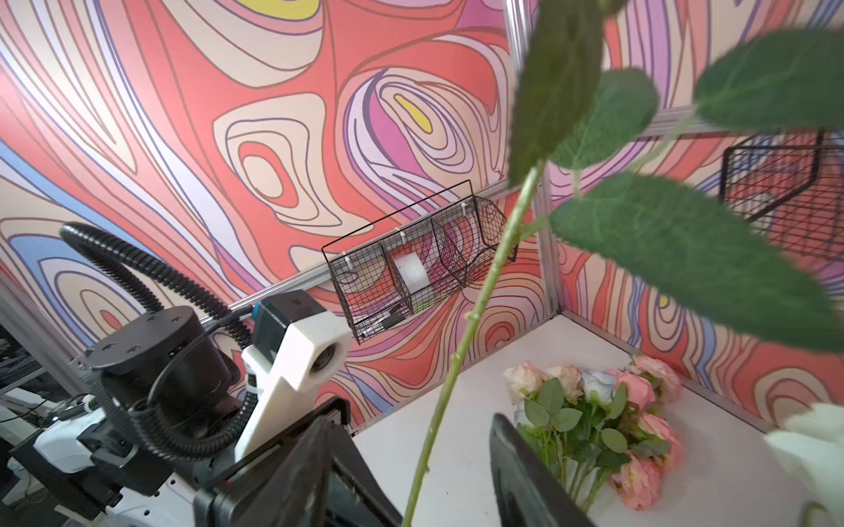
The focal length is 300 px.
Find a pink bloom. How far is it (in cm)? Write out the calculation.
Position in the image: (637, 481)
Opposite edges: (623, 503), (652, 461)
Span in the image = √((652 - 623)² + (503 - 461)²) = 51 px
Physical span ≈ 7.1 cm
Distance from the camera = focal length × physical span / span in the image = 300 × 7.1 / 51 = 41.8 cm
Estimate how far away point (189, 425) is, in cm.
19.0
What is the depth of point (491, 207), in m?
0.71
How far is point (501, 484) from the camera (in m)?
0.08
